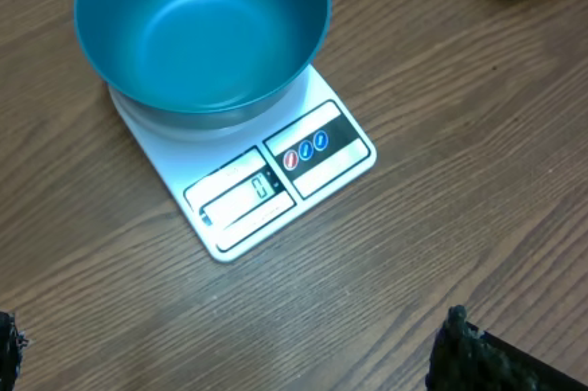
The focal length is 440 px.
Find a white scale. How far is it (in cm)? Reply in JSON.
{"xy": [249, 174], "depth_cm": 33.1}
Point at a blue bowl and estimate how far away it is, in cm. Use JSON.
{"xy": [201, 12], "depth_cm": 34.9}
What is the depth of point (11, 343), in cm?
9.4
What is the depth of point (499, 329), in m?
0.31
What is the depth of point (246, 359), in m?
0.31
